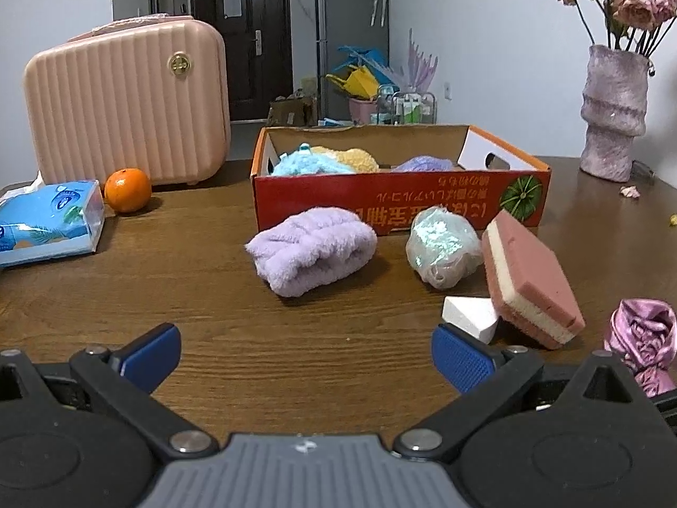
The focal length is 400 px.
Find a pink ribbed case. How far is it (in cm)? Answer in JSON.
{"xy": [108, 101], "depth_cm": 47.3}
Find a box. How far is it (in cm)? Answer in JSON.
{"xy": [501, 175], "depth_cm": 37.4}
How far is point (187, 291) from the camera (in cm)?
32.4
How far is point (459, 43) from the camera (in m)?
1.62
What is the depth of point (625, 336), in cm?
18.1
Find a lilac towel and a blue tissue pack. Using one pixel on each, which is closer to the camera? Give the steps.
Lilac towel: at (319, 246), depth ≈ 29.4 cm
Blue tissue pack: at (59, 220), depth ≈ 35.7 cm
Compare the depths: 29.4 < 35.7
Closer to the camera: lilac towel
